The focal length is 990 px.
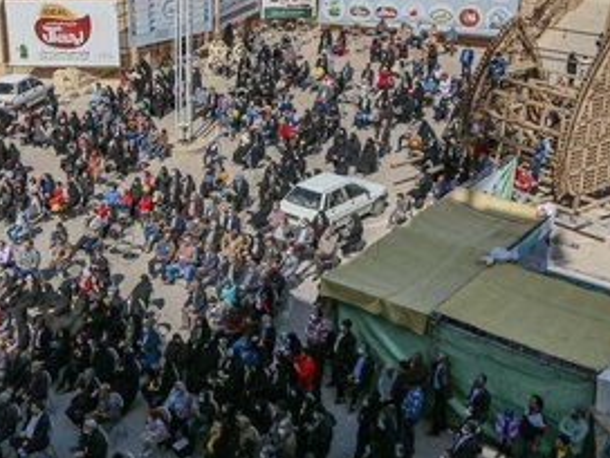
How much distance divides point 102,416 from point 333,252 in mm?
7039

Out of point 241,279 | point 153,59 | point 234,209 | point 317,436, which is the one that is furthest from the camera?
point 153,59

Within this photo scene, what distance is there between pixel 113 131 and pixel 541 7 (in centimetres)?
1310

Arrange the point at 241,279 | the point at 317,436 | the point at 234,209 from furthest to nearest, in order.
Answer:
1. the point at 234,209
2. the point at 241,279
3. the point at 317,436

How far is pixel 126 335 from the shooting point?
46.8 feet

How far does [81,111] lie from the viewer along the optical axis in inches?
1085

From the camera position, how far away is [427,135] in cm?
2312

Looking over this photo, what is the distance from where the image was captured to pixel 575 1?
41201mm

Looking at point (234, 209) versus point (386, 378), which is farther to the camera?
point (234, 209)

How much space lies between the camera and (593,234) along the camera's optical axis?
20.8m

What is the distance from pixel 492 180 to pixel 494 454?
6.76m

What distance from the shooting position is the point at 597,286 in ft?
57.3

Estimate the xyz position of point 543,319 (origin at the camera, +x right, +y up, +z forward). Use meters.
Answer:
(3.04, -1.16, 13.43)

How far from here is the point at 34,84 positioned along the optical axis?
87.7ft

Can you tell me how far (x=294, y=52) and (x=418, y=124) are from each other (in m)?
7.76

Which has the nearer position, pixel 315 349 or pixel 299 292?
pixel 315 349

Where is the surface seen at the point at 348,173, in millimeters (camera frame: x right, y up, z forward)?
(968, 1256, 22841)

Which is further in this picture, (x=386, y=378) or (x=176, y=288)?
(x=176, y=288)

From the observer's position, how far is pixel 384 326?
14.0 m

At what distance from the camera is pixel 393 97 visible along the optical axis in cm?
2588

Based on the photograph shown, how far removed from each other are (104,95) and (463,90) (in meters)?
9.36

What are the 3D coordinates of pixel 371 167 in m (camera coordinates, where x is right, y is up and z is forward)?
(1.47, 1.41, 22.85)

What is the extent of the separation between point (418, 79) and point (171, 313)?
13940mm
